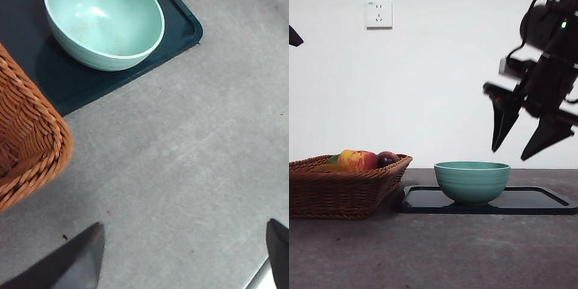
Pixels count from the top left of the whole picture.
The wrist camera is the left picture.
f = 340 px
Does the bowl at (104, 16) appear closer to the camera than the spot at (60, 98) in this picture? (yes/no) No
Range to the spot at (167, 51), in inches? I'd say 17.1 in.
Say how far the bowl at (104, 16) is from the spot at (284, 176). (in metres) Approximately 0.292 m.
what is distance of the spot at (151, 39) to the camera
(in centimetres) Looks like 36.9 cm.
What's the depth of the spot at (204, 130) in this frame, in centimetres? It's roughly 40.5 cm from the lens.
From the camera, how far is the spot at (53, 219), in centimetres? Estimated at 31.2 cm.
